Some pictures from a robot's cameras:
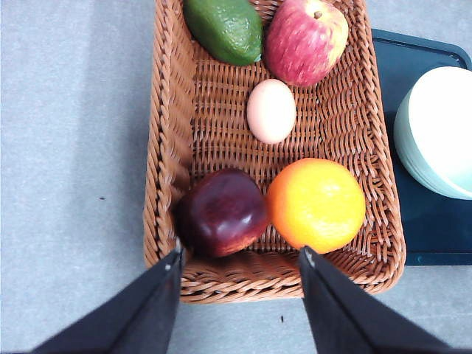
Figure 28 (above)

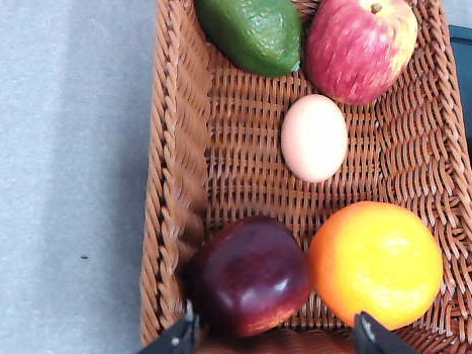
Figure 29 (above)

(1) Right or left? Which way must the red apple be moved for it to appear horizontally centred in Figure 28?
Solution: Left.
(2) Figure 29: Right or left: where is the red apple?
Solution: Right.
